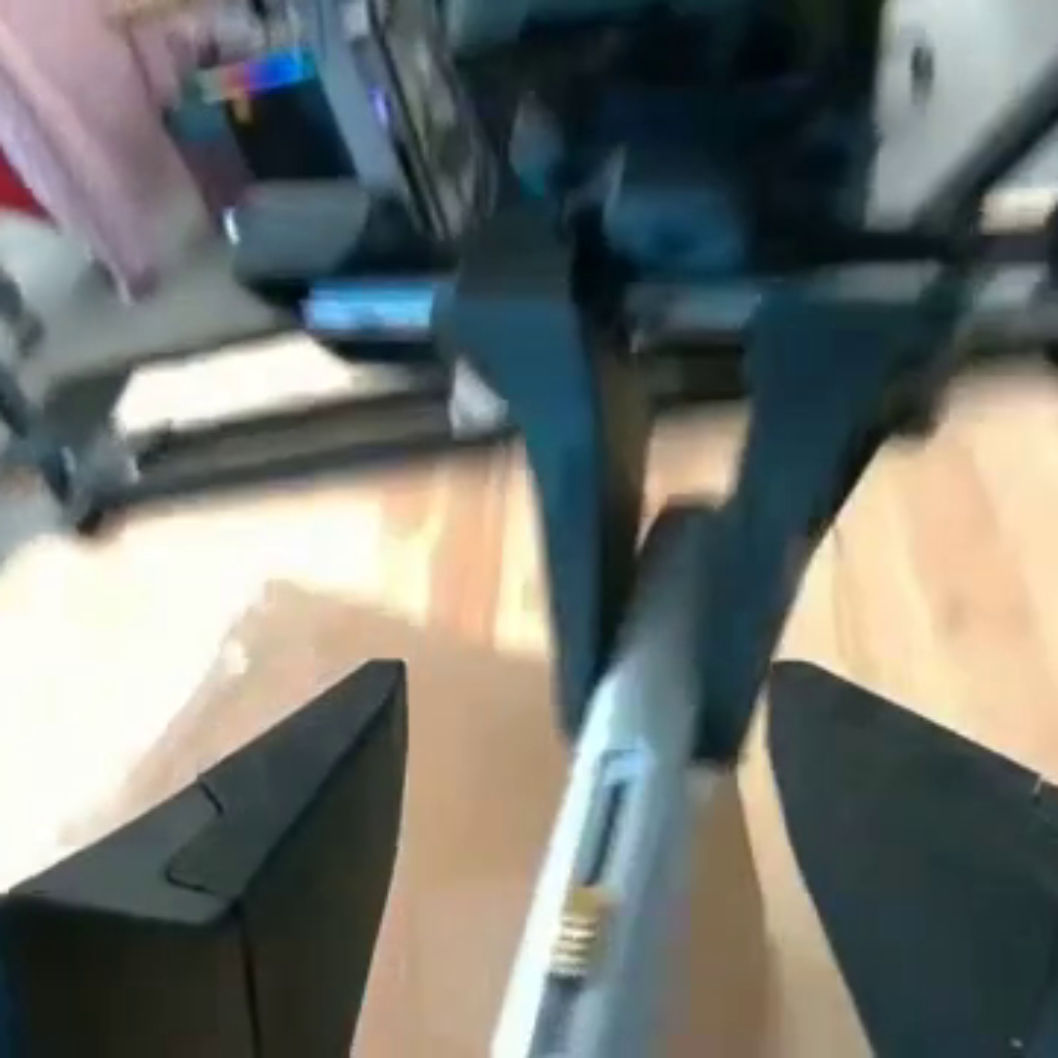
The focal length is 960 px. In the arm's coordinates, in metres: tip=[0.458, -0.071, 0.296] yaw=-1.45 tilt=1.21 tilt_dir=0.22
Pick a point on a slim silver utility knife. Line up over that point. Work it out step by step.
Slim silver utility knife: pixel (627, 771)
Where the gripper would land: (652, 856)
Offset right in the picture ≈ -0.001 m
Offset up in the picture ≈ 0.014 m
Picture right, in the arm's axes = (cos(yaw), sin(yaw)) = (cos(-1.45), sin(-1.45)) = (0.121, -0.993)
Picture up, in the arm's axes = (-sin(yaw), cos(yaw)) = (0.993, 0.121)
Move = offset right × picture right + offset up × picture up = -0.001 × (0.121, -0.993) + 0.014 × (0.993, 0.121) = (0.014, 0.003) m
Goal = tip + move = (0.458, -0.071) + (0.014, 0.003) = (0.472, -0.068) m
Distance to move = √(0.014² + 0.003²) = 0.014 m
Lined up before moving (within 0.02 m)? 0.014 < 0.02, so yes
